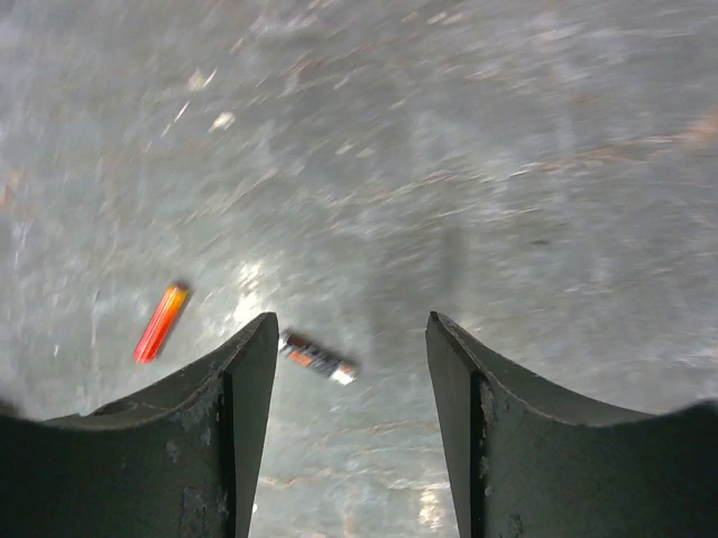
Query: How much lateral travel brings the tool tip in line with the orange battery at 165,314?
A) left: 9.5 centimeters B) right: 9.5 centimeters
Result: A
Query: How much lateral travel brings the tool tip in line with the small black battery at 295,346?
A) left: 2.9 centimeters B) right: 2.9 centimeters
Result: A
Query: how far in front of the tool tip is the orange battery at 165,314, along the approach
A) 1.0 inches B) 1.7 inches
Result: B
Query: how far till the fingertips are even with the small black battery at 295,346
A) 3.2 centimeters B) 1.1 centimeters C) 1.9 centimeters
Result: A
